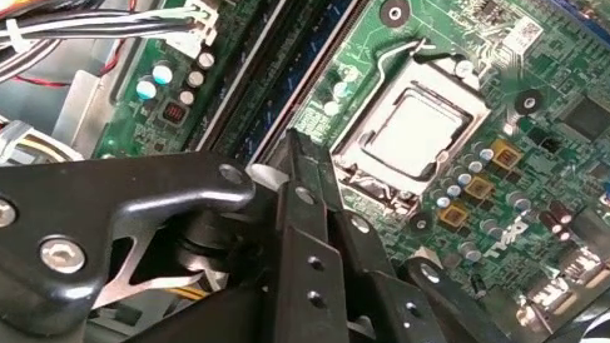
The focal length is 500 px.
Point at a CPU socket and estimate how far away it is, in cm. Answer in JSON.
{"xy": [403, 137], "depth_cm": 21.9}
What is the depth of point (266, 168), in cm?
13.9
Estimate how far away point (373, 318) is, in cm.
9.6
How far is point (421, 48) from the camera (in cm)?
20.2
